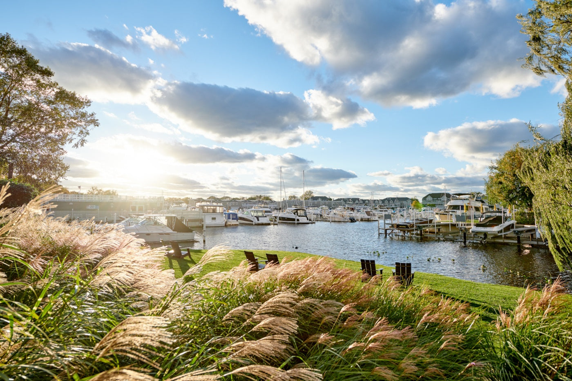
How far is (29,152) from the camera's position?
1972 cm

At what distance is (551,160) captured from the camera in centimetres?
754

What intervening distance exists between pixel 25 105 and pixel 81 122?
3.10 metres

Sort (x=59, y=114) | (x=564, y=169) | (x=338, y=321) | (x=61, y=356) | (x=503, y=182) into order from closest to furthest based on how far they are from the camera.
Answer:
(x=61, y=356), (x=338, y=321), (x=564, y=169), (x=59, y=114), (x=503, y=182)

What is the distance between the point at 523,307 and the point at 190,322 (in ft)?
15.4

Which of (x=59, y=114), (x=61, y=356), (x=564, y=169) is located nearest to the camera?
(x=61, y=356)

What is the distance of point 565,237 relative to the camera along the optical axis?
7113 millimetres

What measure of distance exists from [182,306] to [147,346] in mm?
599

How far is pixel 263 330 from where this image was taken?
2430 millimetres

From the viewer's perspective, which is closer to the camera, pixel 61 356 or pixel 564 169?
pixel 61 356

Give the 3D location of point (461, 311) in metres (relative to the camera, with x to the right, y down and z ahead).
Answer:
(2.96, 2.03, 4.94)

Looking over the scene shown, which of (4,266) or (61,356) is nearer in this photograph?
(61,356)

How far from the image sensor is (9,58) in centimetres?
1775

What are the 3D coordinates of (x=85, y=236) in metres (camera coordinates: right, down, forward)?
(-3.97, 0.91, 5.79)

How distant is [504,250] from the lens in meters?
26.7

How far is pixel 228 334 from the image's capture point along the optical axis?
2648 millimetres

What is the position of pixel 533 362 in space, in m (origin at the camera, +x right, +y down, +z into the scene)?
(2.79, 1.95, 3.31)

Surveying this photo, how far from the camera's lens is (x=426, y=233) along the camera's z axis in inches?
1507

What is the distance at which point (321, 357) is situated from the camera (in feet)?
8.65

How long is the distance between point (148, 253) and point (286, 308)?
2216 mm

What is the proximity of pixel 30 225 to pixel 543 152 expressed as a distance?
466 inches

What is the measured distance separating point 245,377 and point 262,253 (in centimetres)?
1382

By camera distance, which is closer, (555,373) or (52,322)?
(52,322)
